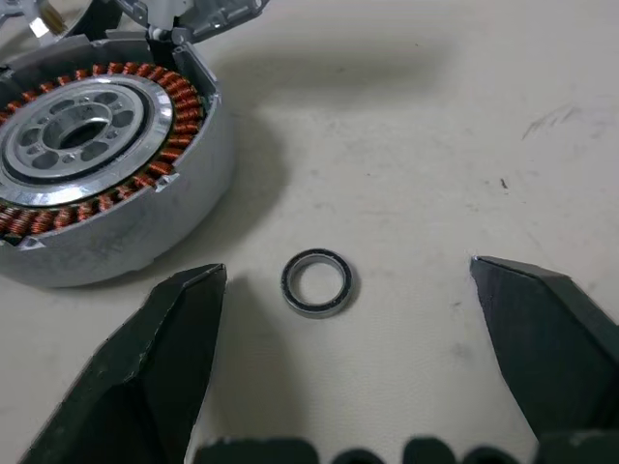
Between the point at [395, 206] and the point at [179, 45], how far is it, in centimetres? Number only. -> 9.3
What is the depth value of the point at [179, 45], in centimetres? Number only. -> 13.2
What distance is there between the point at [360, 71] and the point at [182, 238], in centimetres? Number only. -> 10.1
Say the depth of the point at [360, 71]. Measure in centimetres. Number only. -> 15.7
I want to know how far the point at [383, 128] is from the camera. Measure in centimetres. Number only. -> 13.9
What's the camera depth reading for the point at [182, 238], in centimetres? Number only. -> 11.1
